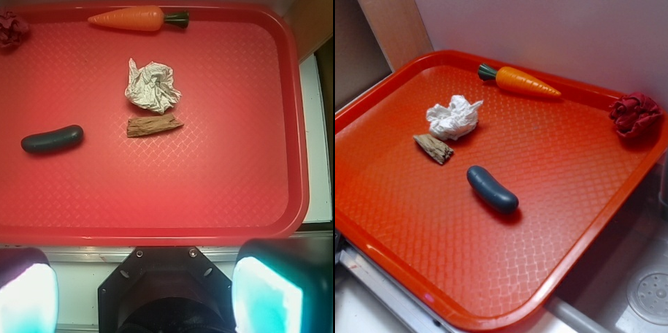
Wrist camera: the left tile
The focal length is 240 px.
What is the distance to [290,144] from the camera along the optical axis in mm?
307

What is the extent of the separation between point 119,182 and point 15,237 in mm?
137

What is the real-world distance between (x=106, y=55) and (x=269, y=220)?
0.285 metres

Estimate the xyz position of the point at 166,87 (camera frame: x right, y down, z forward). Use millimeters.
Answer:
(0, -90, 275)

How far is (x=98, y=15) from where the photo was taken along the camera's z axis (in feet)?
0.962

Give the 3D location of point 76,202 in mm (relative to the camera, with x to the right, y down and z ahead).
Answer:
(-106, 43, 274)

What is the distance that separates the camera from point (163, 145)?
29.2cm

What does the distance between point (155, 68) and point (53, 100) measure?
13.2cm

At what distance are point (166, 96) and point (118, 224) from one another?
158mm

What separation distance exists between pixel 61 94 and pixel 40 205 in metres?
0.139

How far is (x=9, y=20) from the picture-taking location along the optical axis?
26.9 centimetres

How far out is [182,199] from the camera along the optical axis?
28.8 centimetres

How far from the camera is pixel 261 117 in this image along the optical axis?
12.19 inches

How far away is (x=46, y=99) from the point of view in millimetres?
285

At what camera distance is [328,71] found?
321 millimetres

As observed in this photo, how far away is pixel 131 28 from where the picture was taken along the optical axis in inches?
11.79

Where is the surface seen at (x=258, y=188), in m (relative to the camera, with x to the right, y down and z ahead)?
(0.110, 0.027, 0.300)

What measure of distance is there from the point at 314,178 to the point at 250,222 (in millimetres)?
106
